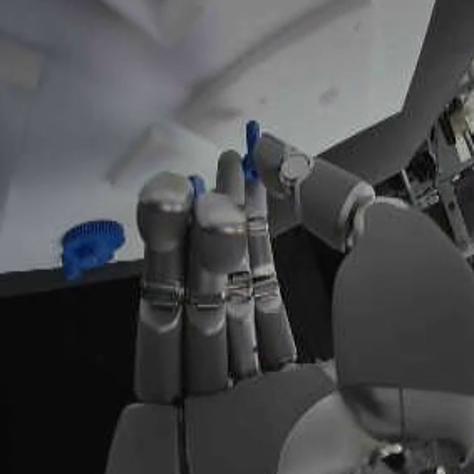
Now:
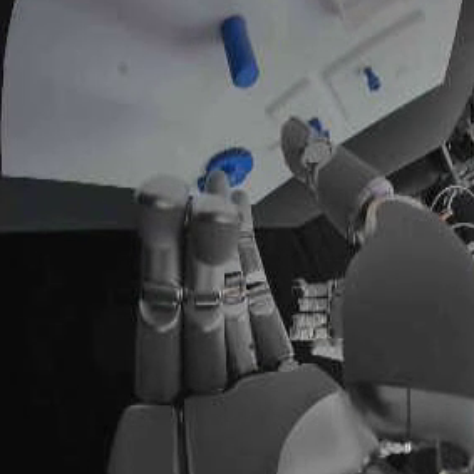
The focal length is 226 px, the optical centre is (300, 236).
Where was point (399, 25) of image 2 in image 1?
[315, 17]
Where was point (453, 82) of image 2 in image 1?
[415, 106]
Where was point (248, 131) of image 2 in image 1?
[98, 204]
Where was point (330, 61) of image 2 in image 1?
[184, 94]
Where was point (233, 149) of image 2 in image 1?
[90, 225]
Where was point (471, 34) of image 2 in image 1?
[448, 45]
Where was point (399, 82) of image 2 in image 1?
[331, 113]
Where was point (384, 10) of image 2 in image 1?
out of view
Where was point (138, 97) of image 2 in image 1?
out of view
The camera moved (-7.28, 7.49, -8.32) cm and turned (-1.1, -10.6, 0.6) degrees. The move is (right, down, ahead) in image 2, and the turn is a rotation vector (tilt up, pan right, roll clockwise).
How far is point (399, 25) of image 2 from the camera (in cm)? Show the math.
Match in image 1: (315, 17)
Lens distortion: too large to triangulate
Depth by eye ≈ 17.0 cm
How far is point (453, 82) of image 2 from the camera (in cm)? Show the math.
Match in image 1: (415, 106)
Lens distortion: too large to triangulate
Depth by eye ≈ 30.4 cm
